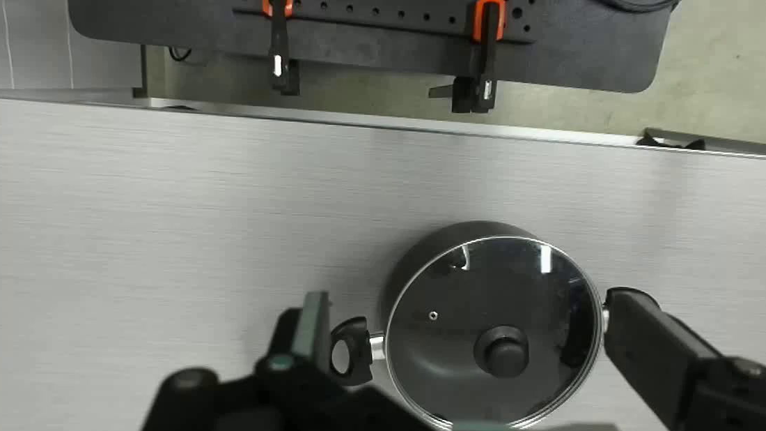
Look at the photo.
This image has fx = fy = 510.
**If this photo were printed on thin paper and viewed through the back against a light, would the pot handle appear to the right or left of the dark round knob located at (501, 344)?**
Right

**Does nudging the dark round knob toward the left edge of the picture mean closing in on the pot handle sideways?**
Yes

